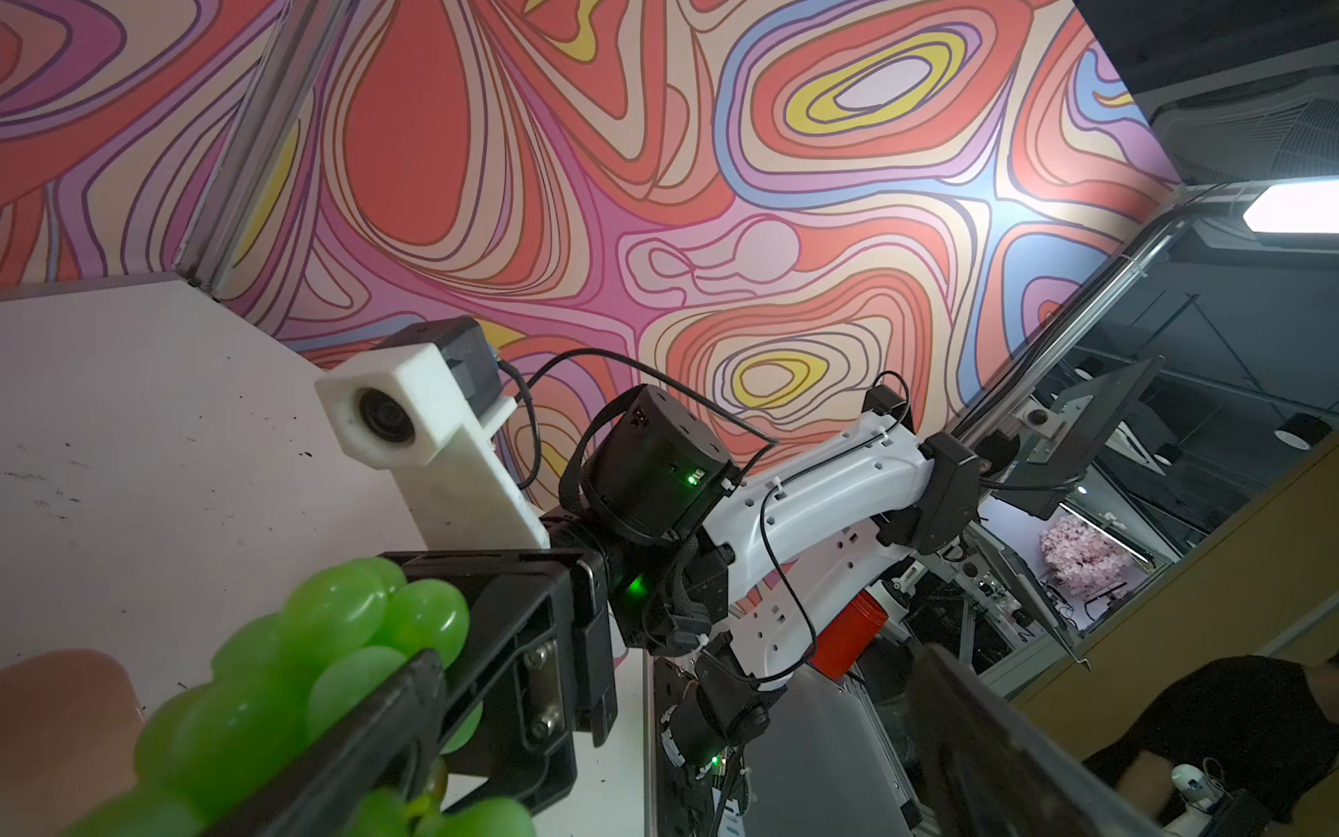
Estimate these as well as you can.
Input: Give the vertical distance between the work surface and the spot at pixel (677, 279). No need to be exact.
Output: 370 millimetres
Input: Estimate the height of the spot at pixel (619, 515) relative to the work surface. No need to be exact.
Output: 285 millimetres
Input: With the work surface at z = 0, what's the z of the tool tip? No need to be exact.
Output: 333 millimetres
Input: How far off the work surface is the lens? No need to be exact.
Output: 394 millimetres
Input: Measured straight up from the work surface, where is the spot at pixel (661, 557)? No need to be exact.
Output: 268 millimetres
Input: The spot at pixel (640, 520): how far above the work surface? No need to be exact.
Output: 289 millimetres
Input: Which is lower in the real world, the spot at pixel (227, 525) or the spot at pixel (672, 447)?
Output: the spot at pixel (227, 525)
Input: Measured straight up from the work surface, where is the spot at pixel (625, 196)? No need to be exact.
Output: 407 millimetres
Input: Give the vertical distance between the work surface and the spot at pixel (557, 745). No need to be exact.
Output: 263 millimetres
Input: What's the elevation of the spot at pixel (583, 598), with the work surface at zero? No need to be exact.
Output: 286 millimetres
